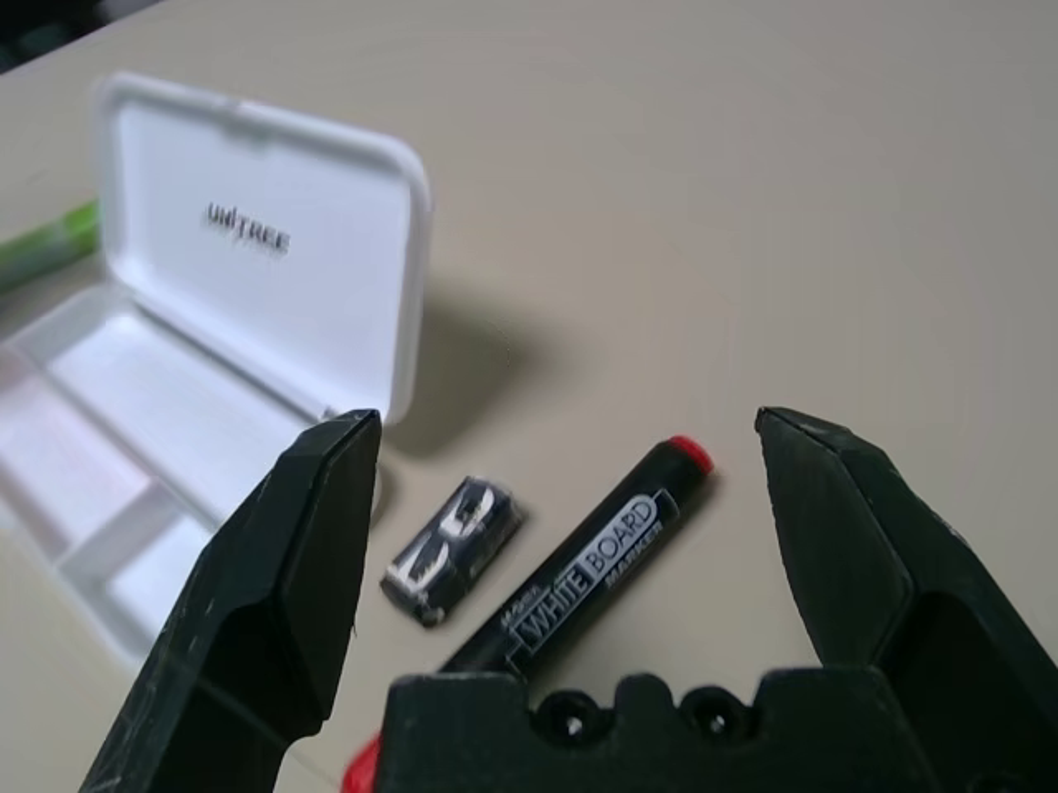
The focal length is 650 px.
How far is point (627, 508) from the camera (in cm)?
17.0
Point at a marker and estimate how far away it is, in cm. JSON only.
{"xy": [579, 579], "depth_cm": 16.1}
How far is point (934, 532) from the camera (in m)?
0.08
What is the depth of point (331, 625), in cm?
9.0
